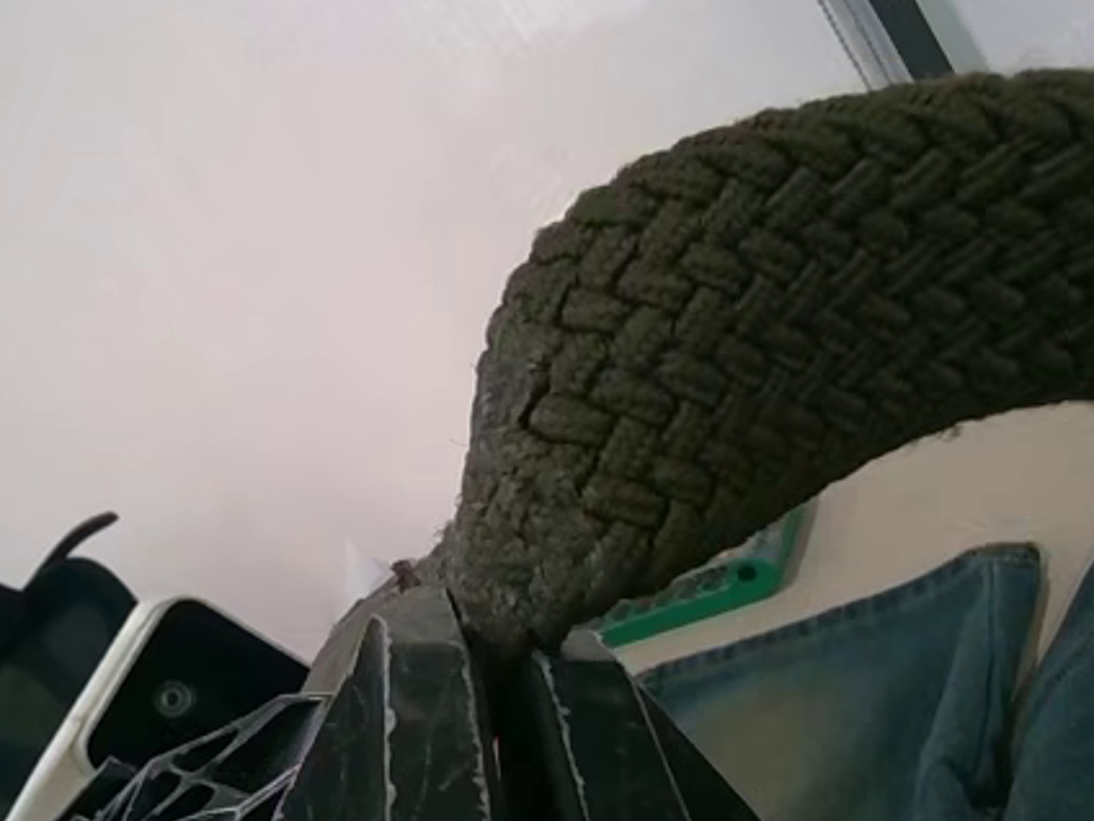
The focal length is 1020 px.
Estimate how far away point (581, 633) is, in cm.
8.5
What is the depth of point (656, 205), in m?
0.082
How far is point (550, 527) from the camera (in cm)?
8.3
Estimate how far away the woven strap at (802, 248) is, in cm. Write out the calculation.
True size ~ 3.0 cm
Edges: (755, 116), (876, 457)
Size in pixels = sqrt((876 - 755)**2 + (457 - 116)**2) = 362 px
Depth = focal length * true size / size in pixels = 1020 * 3.0 / 362 = 8.5 cm
